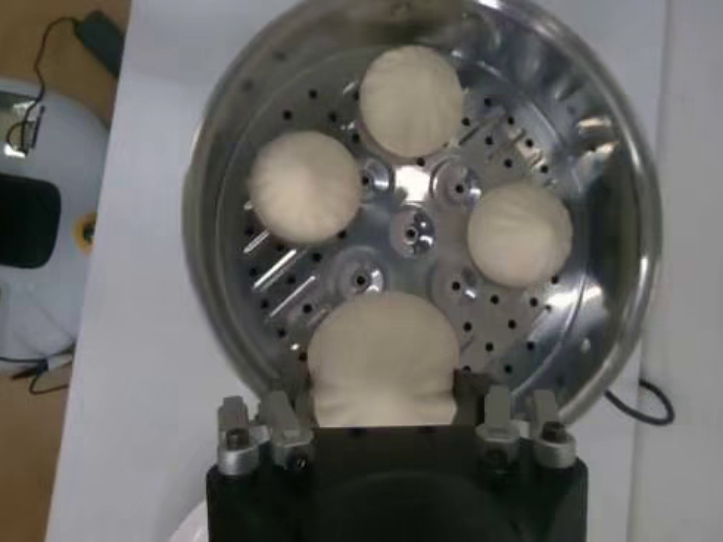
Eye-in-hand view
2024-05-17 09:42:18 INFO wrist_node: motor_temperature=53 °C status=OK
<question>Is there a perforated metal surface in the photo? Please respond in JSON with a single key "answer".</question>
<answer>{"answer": "yes"}</answer>
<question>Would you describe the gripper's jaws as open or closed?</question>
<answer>The gripper's jaws are open, with a wide gap between them.</answer>
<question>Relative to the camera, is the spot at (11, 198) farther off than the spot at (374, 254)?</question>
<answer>Yes.</answer>
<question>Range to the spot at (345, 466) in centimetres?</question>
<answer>The spot at (345, 466) appears at a camera distance of 14.9 centimeters.</answer>
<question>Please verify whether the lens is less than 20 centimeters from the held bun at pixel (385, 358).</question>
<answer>No.</answer>
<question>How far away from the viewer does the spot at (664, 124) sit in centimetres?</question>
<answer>The estimated depth of the spot at (664, 124) from the camera is 56.3 centimeters.</answer>
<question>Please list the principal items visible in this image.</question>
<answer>Pale buns, metal steamer, gripper, black cable, white table</answer>
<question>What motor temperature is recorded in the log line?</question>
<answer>53 °C</answer>
